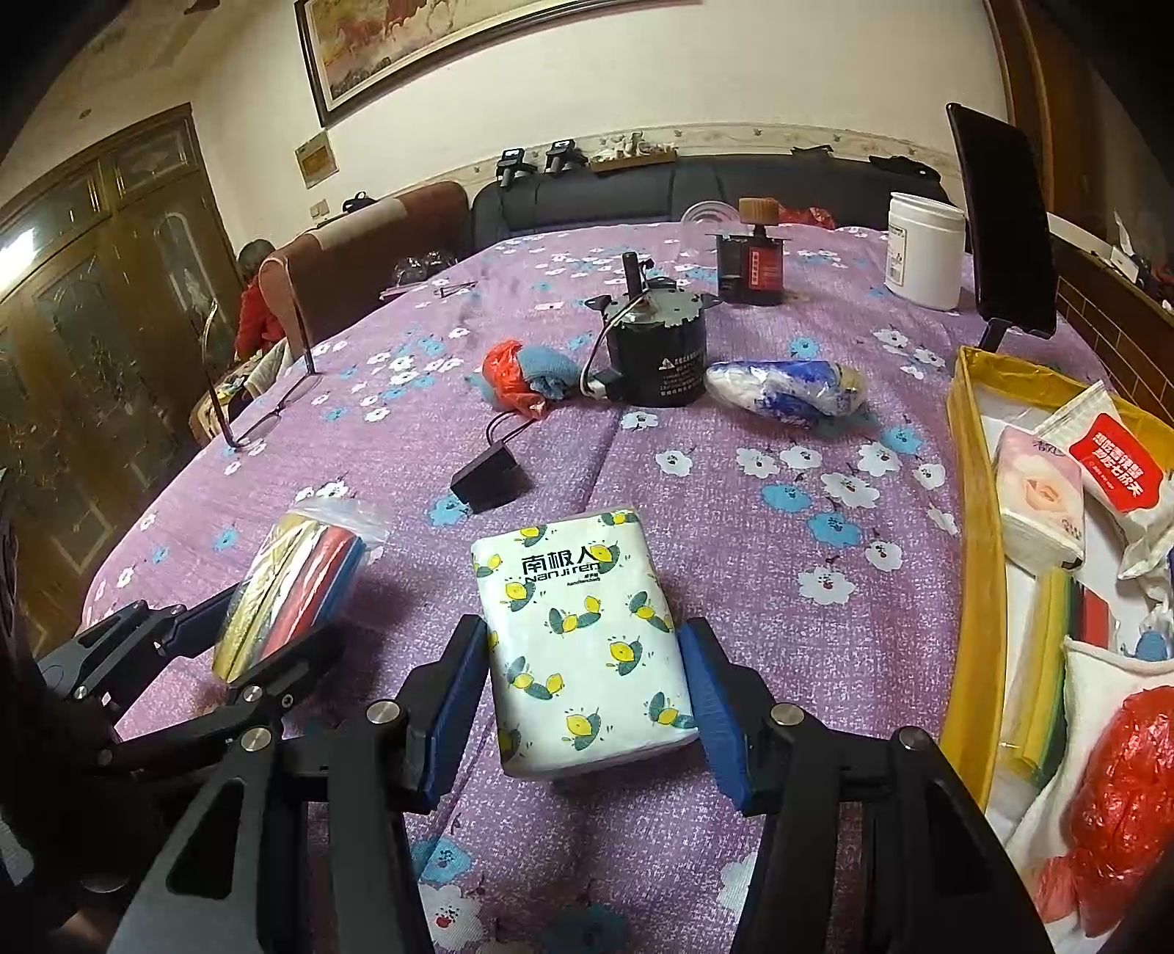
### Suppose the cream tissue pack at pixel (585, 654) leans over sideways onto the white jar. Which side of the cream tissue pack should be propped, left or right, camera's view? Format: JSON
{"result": "right"}

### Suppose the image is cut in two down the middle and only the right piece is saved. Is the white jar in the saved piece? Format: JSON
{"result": "yes"}

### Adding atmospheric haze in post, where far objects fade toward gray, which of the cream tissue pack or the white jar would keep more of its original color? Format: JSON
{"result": "the cream tissue pack"}

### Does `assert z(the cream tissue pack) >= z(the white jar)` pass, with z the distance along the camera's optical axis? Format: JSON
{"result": "no"}

